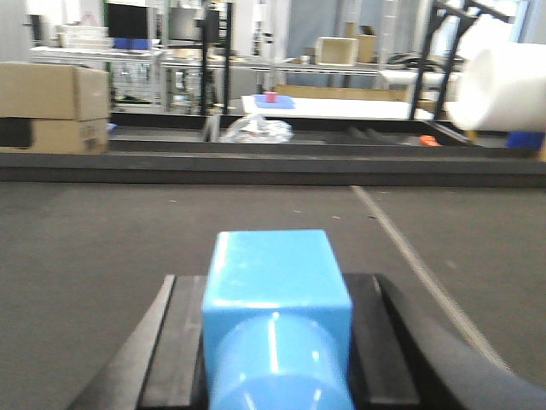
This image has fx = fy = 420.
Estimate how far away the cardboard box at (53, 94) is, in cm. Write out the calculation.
True size ≈ 12.2 cm
Opposite edges: (53, 118), (55, 65)
Size in the image = sqrt((55 - 53)^2 + (118 - 65)^2) = 53 px
Depth = focal length * true size / size in the image = 420 * 12.2 / 53 = 96.7 cm
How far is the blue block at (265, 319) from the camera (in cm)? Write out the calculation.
True size ≈ 3.0 cm
Opposite edges: (203, 320), (351, 319)
Size in the image = sqrt((351 - 203)^2 + (320 - 319)^2) = 148 px
Depth = focal length * true size / size in the image = 420 * 3.0 / 148 = 8.5 cm
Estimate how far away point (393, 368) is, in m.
0.086
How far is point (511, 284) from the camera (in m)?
0.748
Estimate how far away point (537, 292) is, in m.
0.729
